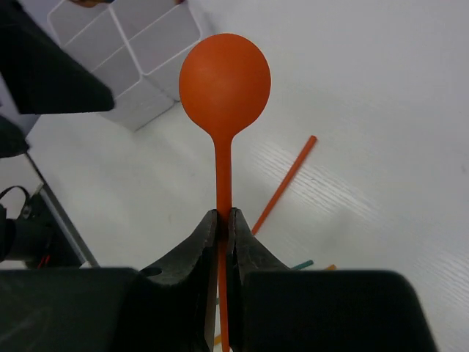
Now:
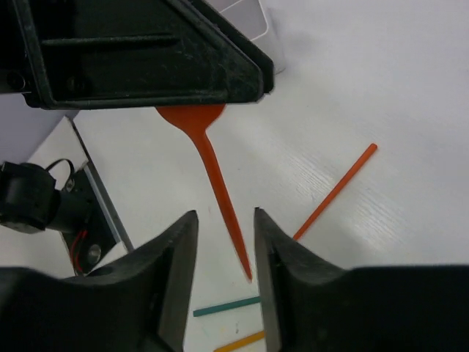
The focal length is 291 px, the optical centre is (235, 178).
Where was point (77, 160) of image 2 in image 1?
[31, 186]
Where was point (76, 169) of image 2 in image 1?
[31, 195]
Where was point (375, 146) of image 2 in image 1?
[315, 138]
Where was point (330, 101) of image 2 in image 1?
[271, 99]
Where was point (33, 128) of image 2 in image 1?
out of view
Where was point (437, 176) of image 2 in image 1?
[371, 160]
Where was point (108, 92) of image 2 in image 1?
moved
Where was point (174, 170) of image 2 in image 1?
[130, 183]
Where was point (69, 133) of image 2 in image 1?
[19, 157]
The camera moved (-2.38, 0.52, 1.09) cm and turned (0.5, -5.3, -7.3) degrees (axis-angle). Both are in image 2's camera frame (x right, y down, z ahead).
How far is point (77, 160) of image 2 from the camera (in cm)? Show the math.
Match in image 1: (31, 186)
Lens distortion: small
Corrected for the turn = (31, 186) rotated by (-0.5, 5.3, 7.3) degrees = (69, 165)
Disparity in x = 69 - 77 = -8 px, too small to triangulate
Depth: about 55.8 cm
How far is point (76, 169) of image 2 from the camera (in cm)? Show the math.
Match in image 1: (31, 195)
Lens distortion: small
Corrected for the turn = (31, 195) rotated by (-0.5, 5.3, 7.3) degrees = (68, 174)
Disparity in x = 68 - 76 = -8 px, too small to triangulate
Depth: about 54.9 cm
